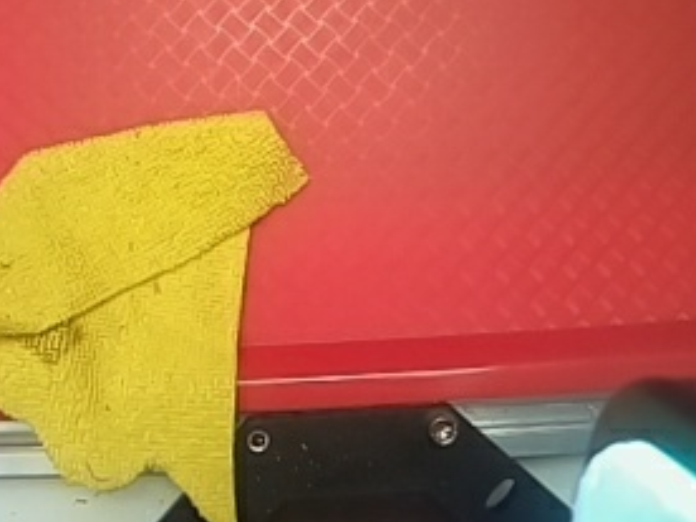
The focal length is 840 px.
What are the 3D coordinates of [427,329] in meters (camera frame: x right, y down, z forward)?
(0.029, 0.025, 0.309)

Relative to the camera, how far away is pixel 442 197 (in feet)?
1.012

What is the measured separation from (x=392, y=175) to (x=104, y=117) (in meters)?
0.108

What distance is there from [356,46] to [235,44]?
45 millimetres

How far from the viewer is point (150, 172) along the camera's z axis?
0.293 metres

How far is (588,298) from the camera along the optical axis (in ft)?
1.033

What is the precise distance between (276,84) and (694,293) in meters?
0.171

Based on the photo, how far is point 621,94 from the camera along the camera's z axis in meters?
0.314

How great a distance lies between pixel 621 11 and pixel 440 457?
6.91 inches

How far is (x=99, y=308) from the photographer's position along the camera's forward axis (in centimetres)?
29.1

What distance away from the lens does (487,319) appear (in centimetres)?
31.1

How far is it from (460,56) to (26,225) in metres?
0.170

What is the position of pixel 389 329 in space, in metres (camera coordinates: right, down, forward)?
(0.015, 0.025, 0.307)

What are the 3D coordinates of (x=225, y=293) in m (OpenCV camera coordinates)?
(-0.042, 0.012, 0.293)

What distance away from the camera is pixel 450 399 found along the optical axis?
29.7 centimetres

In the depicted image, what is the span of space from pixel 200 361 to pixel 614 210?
159 millimetres

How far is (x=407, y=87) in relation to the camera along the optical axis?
0.306 meters

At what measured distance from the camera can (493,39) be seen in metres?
0.309
